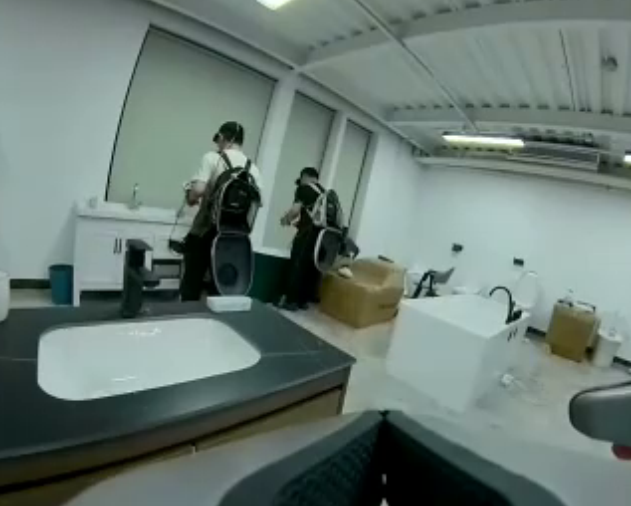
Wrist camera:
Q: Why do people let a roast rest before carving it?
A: Resting helps the meat hold on to its juices when it is cut.
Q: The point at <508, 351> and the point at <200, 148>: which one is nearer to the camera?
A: the point at <508, 351>
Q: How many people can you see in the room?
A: There are two people in the room.
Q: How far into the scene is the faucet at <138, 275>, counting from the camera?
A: 2.1 feet
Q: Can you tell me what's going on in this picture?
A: Two people wearing caps and backpacks stand with their backs to the camera in a white room with sinks, a white tub and cardboard boxes, while a dark counter with a white basin sits in the foreground.
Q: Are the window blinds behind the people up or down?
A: The blinds are down, covering the windows.
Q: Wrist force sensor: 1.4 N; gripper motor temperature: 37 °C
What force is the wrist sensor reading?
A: The wrist force sensor reads 1.4 N.
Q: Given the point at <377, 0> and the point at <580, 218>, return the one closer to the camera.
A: the point at <377, 0>
